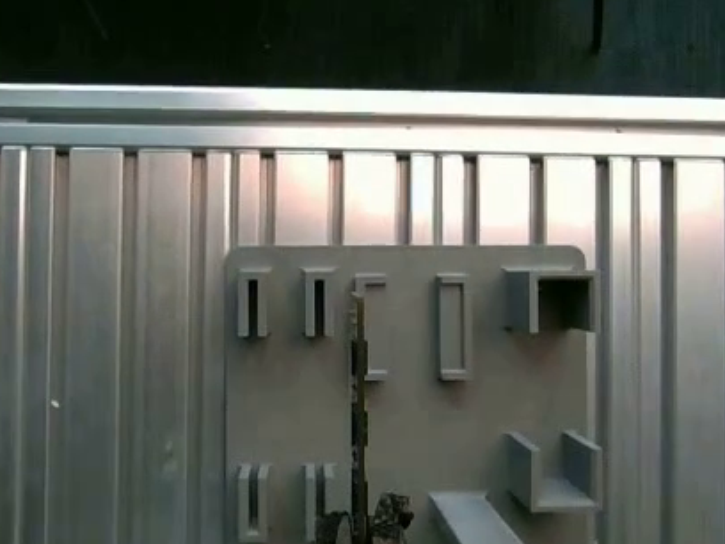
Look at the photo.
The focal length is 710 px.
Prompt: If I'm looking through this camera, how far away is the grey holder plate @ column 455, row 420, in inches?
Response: approx. 16.1 in

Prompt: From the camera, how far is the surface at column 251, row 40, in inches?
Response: approx. 47.3 in

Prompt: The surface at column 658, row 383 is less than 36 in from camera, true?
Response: yes

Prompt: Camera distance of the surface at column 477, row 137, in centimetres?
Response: approx. 41.7 cm

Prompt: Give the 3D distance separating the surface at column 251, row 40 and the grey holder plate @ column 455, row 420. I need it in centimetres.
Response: approx. 96.1 cm

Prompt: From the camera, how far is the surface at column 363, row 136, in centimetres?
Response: approx. 40.9 cm

